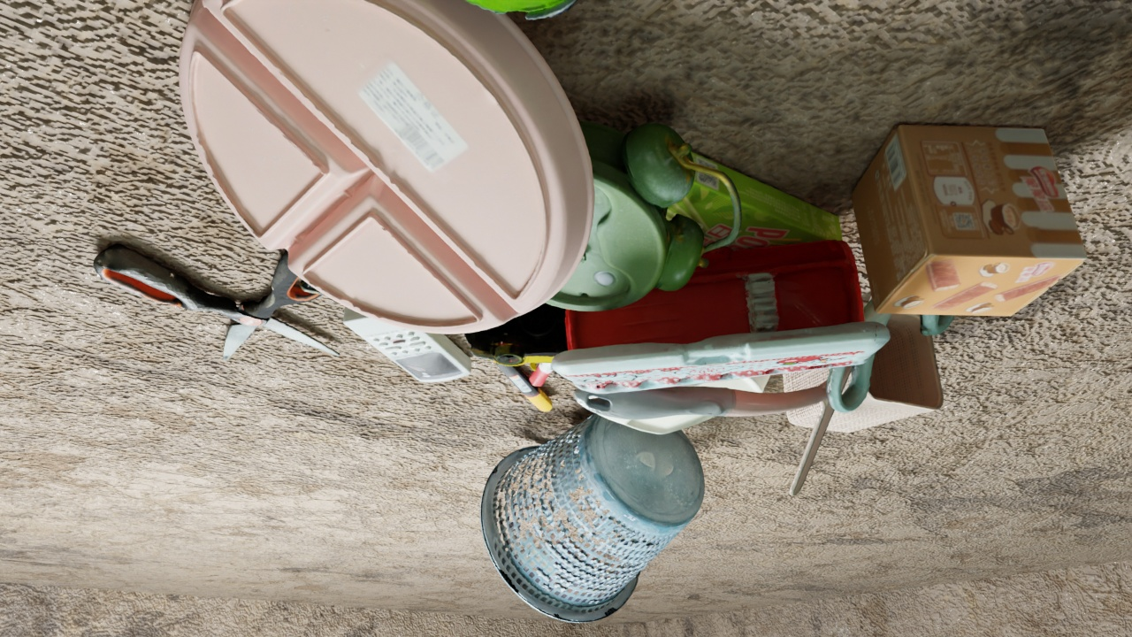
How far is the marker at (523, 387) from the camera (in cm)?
84.2
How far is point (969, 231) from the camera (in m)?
0.465
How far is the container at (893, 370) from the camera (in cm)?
73.7
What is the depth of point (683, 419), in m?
0.714
